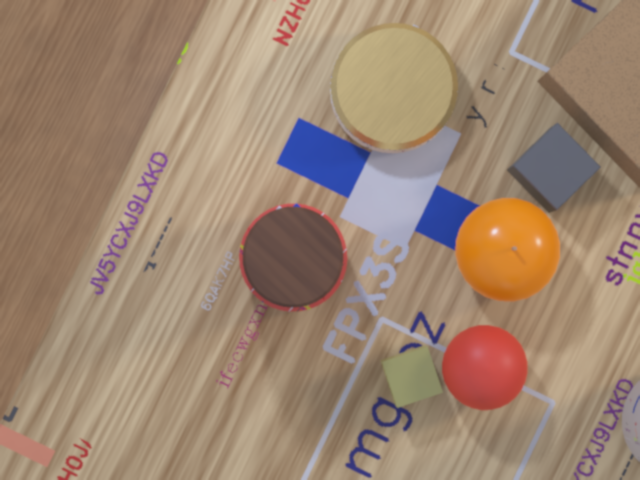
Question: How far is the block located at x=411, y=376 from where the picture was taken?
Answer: 45.2 inches.

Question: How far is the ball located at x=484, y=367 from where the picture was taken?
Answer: 44.3 inches.

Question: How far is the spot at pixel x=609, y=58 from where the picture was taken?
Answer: 44.7 inches.

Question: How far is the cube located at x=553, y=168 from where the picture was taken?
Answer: 45.0 inches.

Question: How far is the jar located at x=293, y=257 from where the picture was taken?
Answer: 42.3 inches.

